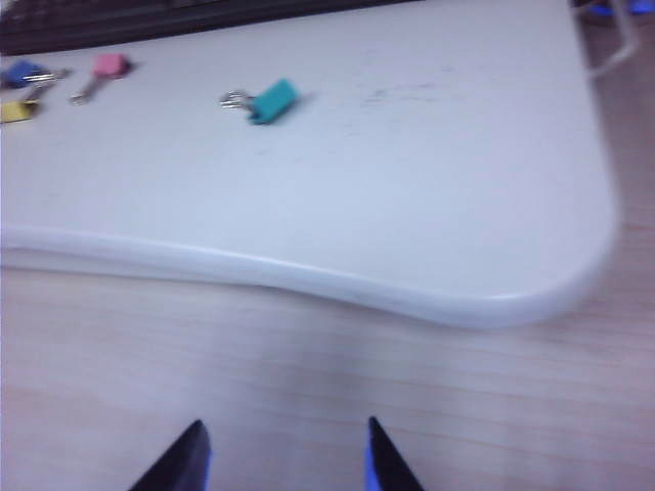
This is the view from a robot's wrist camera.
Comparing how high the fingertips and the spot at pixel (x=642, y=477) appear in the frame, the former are higher.
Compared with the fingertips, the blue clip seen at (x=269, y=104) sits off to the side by 3cm left.
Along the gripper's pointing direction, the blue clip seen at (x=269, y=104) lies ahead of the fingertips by 18cm.
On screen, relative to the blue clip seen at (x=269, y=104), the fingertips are lower.
